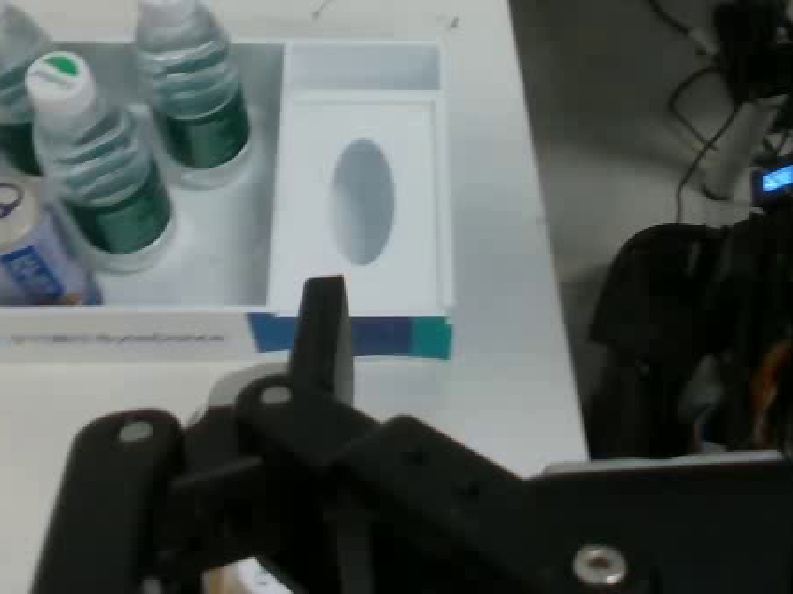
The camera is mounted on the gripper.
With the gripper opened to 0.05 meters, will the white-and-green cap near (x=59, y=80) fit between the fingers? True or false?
true
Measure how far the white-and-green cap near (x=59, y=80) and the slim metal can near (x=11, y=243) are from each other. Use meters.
~0.093 meters
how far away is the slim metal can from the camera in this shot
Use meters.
~0.573 meters
